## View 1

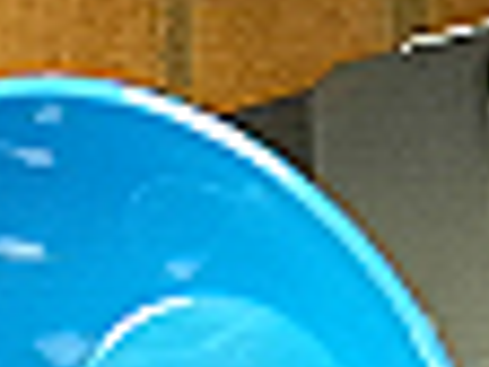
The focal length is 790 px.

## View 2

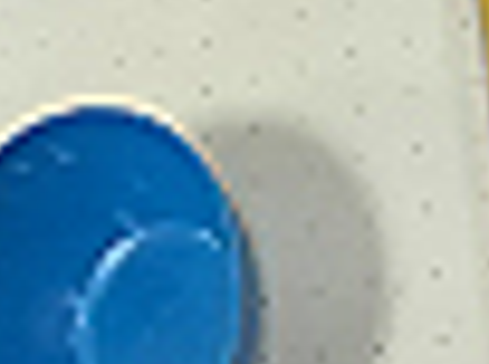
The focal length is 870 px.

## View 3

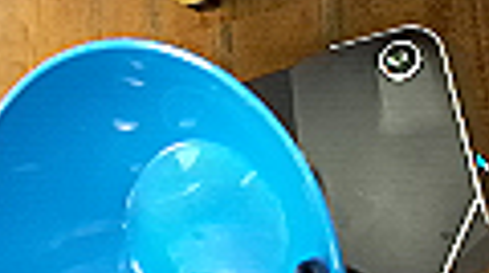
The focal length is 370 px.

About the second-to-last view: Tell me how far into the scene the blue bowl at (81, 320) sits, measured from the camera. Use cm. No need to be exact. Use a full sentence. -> Looking through the camera, the blue bowl at (81, 320) is about 39 cm away.
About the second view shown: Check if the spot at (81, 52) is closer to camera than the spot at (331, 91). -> nope
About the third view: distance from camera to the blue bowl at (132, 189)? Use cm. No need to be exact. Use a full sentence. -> The camera is separated from the blue bowl at (132, 189) by 20 cm.
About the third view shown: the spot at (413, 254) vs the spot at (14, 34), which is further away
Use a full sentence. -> Comparing the spot at (413, 254) with the spot at (14, 34), the object at greater depth is the spot at (14, 34).
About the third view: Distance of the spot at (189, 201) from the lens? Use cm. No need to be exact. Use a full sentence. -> Along the camera's viewing axis, the spot at (189, 201) is 19 cm out.
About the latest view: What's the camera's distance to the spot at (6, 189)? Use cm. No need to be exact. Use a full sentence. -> Measured from the camera, the spot at (6, 189) is 17 cm away.
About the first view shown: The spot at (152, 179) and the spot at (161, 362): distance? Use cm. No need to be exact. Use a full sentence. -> distance from the spot at (152, 179) to the spot at (161, 362) is roughly 5 cm
